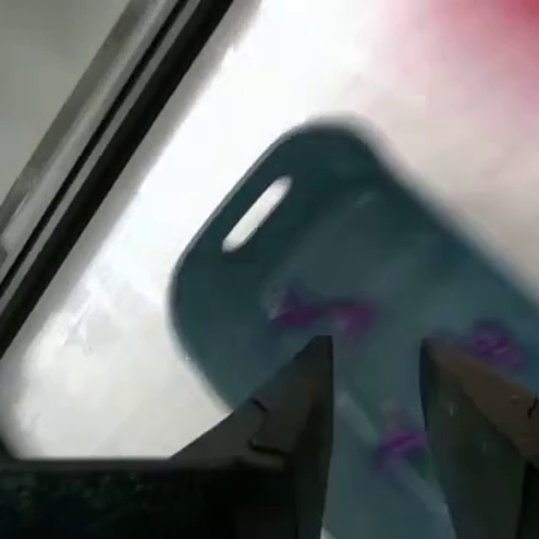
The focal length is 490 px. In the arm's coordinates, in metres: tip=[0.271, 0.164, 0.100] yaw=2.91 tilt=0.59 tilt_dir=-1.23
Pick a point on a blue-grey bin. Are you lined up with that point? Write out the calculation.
Blue-grey bin: pixel (298, 225)
Spot straight below the gripper: (444, 350)
Gap right in the picture: about -0.057 m
Gap up in the picture: about 0.054 m
Picture right, in the arm's axes = (cos(yaw), sin(yaw)) = (cos(2.91), sin(2.91)) = (-0.973, 0.230)
Picture up, in the arm's axes = (-sin(yaw), cos(yaw)) = (-0.230, -0.973)
Move = gap right * picture right + gap up * picture up = -0.057 * (-0.973, 0.230) + 0.054 * (-0.230, -0.973) = (0.043, -0.066) m
Target = tip + move = (0.271, 0.164) + (0.043, -0.066) = (0.314, 0.098) m
Length of the move = sqrt(0.043^2 + (-0.066)^2) = 0.079 m
Lined up (within 0.02 m)? 0.079 >= 0.02, so no
